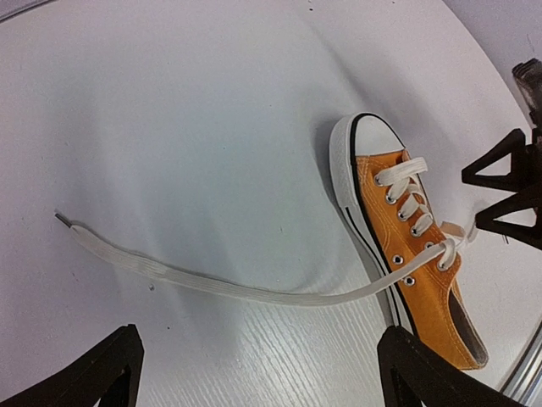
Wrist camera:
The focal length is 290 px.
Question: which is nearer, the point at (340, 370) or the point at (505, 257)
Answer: The point at (340, 370)

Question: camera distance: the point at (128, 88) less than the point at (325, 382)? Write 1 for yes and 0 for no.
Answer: 0

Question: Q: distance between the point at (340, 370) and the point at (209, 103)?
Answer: 25.5 centimeters

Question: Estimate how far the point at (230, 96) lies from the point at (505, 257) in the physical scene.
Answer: 40.5 centimeters

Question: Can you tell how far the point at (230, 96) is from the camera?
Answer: 25.2 centimeters

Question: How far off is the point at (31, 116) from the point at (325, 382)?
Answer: 34.6 centimeters

